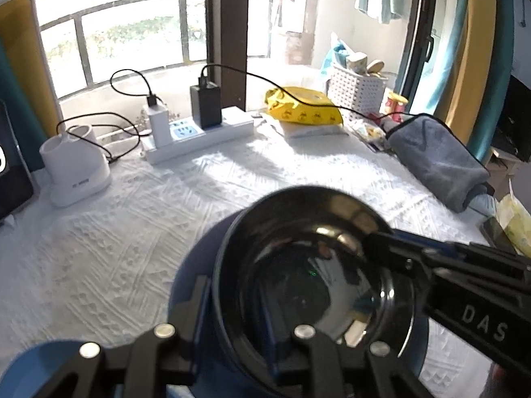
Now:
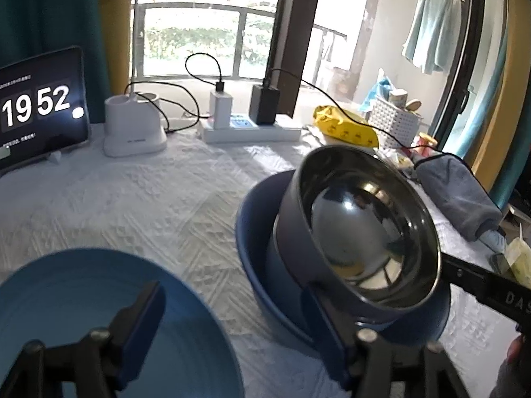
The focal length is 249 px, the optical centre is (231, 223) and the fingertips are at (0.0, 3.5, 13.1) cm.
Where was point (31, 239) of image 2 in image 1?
[9, 322]
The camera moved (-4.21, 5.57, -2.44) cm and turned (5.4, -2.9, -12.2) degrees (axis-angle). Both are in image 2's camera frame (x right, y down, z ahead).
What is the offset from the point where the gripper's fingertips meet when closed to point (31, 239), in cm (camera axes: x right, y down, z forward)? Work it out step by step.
Same point in image 1: (9, 322)
Lens distortion: too large to triangulate
Estimated depth ~ 20.2 cm
Right of the camera ~ -21.4 cm
Down from the camera ~ 1.7 cm
From the fingertips = (right, down, depth) - fingertips = (-21.4, 1.7, 20.2) - (0.0, 3.5, 13.1) = (-21.4, -1.8, 7.1) cm
If I closed now, would that point be between the fingertips? no
